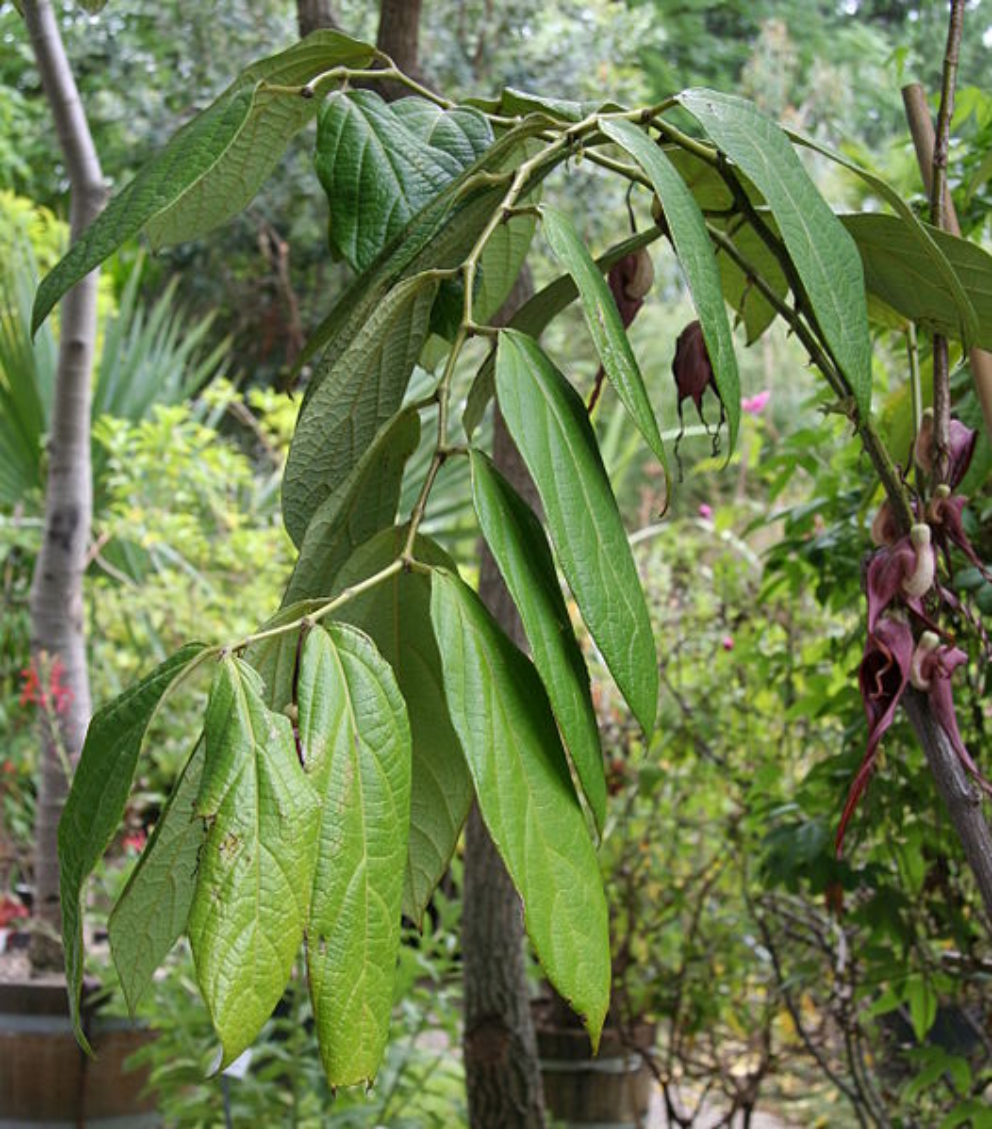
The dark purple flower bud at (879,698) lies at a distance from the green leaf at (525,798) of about 0.228 m.
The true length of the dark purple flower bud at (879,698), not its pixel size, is 0.104 m.
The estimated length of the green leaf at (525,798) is 0.178 m.
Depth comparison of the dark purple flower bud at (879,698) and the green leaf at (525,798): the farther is the dark purple flower bud.
